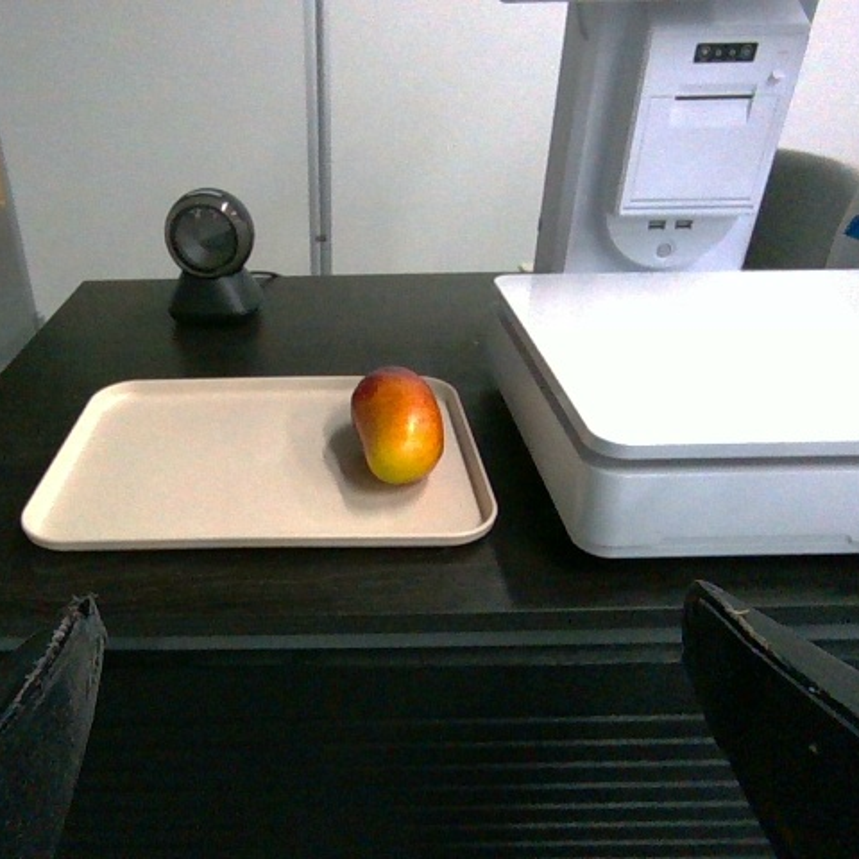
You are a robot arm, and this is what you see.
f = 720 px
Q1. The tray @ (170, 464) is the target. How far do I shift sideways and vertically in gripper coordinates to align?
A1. 118 mm to the left, then 206 mm down

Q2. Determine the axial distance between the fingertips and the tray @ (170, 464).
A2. 364 mm

